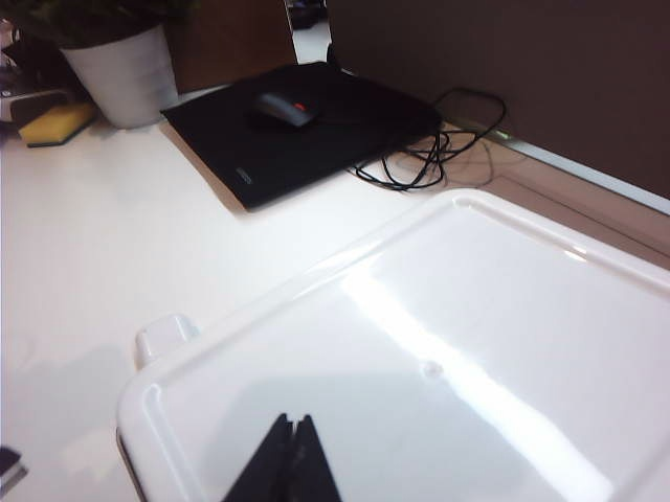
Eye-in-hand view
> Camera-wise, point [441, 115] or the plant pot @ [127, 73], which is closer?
Point [441, 115] sits closer.
